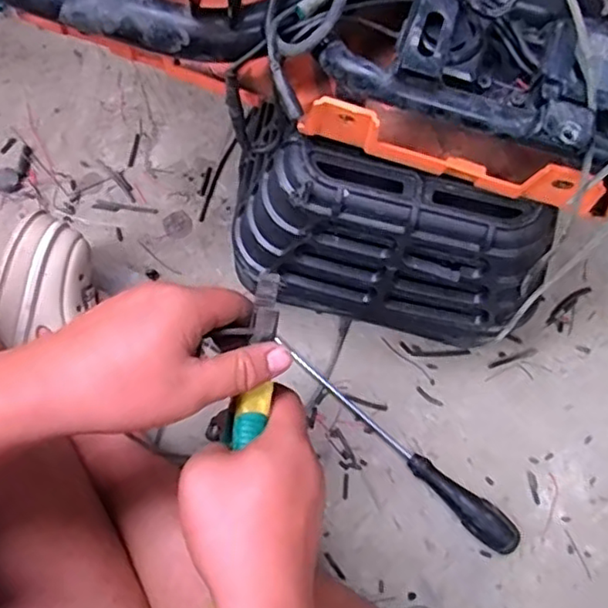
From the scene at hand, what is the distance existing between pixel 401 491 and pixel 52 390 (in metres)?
0.377

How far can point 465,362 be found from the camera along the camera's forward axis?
0.611 m

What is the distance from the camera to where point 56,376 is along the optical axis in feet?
0.995

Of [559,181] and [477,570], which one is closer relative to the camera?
[559,181]

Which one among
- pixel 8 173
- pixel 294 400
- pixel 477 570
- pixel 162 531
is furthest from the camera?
pixel 8 173

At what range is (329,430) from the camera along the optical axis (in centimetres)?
59.0

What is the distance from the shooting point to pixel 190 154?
0.658m

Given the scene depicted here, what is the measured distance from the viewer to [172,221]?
0.640 metres

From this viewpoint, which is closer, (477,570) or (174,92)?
(477,570)

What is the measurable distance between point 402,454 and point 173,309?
33.7 cm

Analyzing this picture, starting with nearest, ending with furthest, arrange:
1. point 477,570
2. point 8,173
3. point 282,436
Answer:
point 282,436, point 477,570, point 8,173

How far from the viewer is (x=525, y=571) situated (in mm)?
569

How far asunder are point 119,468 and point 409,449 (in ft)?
0.869

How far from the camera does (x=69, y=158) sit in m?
0.657

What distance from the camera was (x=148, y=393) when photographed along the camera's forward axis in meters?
0.317

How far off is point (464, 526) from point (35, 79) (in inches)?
25.38

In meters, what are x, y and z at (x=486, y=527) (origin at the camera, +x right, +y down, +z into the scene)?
(0.162, 0.199, 0.547)

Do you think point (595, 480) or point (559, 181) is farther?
point (595, 480)

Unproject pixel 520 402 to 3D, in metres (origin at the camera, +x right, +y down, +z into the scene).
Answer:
(0.212, 0.096, 0.603)

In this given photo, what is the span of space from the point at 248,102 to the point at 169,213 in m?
0.254

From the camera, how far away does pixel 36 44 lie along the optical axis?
68.9 cm

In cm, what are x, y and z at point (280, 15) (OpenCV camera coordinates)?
(-1.4, -17.1, 36.4)

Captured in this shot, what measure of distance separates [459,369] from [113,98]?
470 mm
